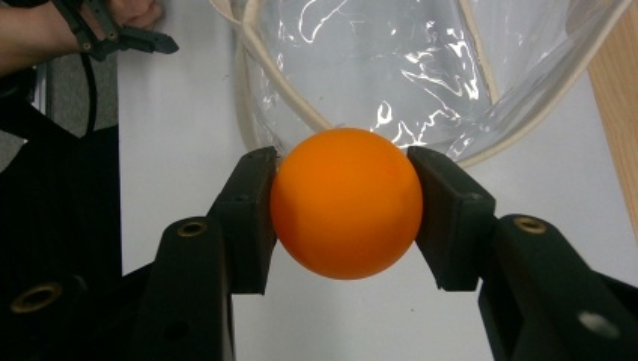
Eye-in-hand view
Give the pixel coordinates of the orange ball. (Use not visible if it's out of view.) Answer: (346, 212)
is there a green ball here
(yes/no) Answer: No.
